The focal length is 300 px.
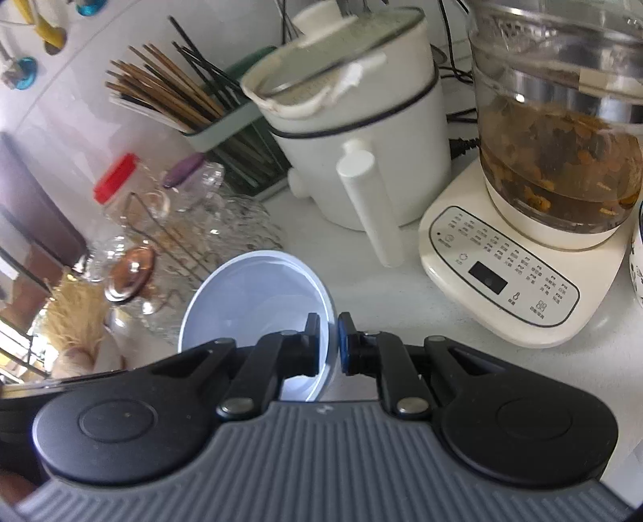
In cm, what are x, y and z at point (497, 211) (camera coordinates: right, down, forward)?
(14.8, -3.3, 22.6)

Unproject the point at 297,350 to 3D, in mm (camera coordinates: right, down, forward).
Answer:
(-10, 35, 99)

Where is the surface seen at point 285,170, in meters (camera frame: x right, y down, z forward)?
(-0.055, -0.107, 0.396)

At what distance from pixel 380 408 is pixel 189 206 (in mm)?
246

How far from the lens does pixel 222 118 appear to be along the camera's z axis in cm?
31.3

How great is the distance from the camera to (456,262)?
216 mm

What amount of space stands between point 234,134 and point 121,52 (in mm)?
236

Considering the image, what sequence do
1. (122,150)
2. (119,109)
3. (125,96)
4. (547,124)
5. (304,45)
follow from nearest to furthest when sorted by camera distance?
(547,124) < (304,45) < (125,96) < (119,109) < (122,150)

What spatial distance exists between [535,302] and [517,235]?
59mm

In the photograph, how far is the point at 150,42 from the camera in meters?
0.290

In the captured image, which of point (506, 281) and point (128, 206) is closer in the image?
point (506, 281)

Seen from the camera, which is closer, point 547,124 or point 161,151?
point 547,124

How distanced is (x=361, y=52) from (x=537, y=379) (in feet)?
0.637

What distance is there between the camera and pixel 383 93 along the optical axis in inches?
7.24

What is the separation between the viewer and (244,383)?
0.065 metres

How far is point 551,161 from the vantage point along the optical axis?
0.143 meters

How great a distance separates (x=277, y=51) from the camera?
0.266 metres

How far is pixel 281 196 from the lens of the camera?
40.3cm

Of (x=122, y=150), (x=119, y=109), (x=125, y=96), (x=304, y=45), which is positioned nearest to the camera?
(x=304, y=45)

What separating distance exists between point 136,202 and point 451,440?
1.457 ft

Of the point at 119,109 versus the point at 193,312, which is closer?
the point at 193,312

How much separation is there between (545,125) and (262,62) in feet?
0.867

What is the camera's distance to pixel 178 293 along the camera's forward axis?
0.763 ft
